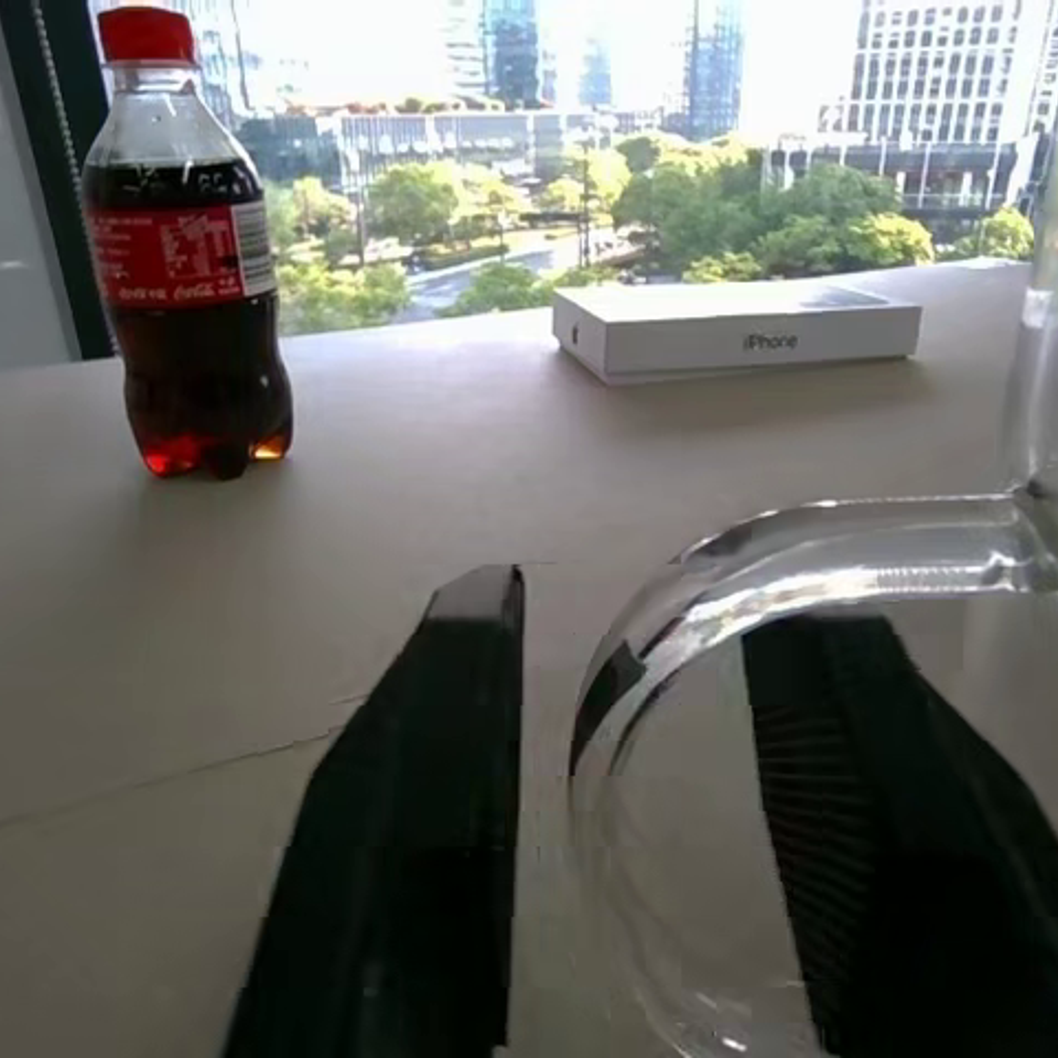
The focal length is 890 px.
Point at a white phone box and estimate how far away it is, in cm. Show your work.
Position in the image: (739, 329)
Edge pixels: (554, 336), (920, 323)
Apparent size = sqrt((920 - 554)**2 + (336 - 323)**2) = 366 px
Physical size ~ 18.3 cm
Distance = focal length * physical size / apparent size = 890 * 18.3 / 366 = 44.5 cm
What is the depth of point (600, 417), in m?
0.36
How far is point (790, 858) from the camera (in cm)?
7.6
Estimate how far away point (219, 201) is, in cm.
28.2
